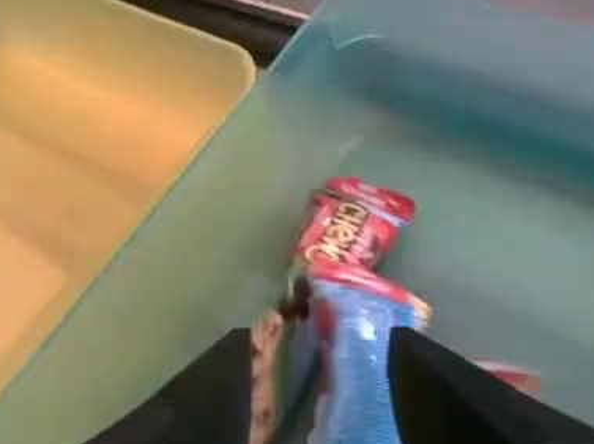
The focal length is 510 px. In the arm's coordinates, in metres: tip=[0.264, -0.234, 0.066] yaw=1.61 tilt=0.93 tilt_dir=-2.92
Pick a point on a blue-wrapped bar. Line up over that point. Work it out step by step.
Blue-wrapped bar: pixel (350, 386)
Spot straight below the gripper: (349, 404)
Offset right in the image ≈ 0.000 m
Offset up in the image ≈ 0.005 m
Image right, in the arm's axes = (cos(yaw), sin(yaw)) = (cos(1.61), sin(1.61)) = (-0.039, 0.999)
Image up, in the arm's axes = (-sin(yaw), cos(yaw)) = (-0.999, -0.039)
Move = offset right × image right + offset up × image up = 0.000 × (-0.039, 0.999) + 0.005 × (-0.999, -0.039) = (-0.005, 0.000) m
New position = tip + move = (0.264, -0.234) + (-0.005, 0.000) = (0.259, -0.234) m
Length of the move = √((-0.005)² + 0.000²) = 0.005 m
Lined up already (within 0.02 m)? 0.005 < 0.02, so yes
